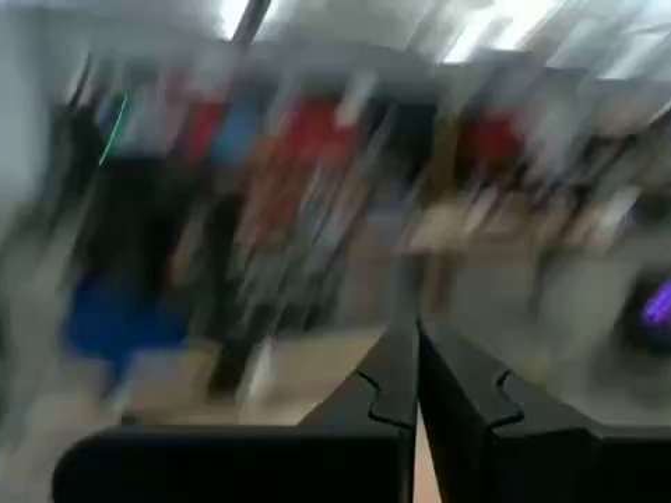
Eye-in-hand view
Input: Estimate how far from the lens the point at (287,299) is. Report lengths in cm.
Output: 278.7 cm
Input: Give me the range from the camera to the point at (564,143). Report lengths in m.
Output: 2.950 m
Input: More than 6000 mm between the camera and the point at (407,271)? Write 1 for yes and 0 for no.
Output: 0
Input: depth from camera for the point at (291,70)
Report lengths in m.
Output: 2.773 m
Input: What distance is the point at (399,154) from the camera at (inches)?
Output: 112.3 in
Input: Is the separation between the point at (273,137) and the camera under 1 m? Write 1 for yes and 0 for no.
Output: 0
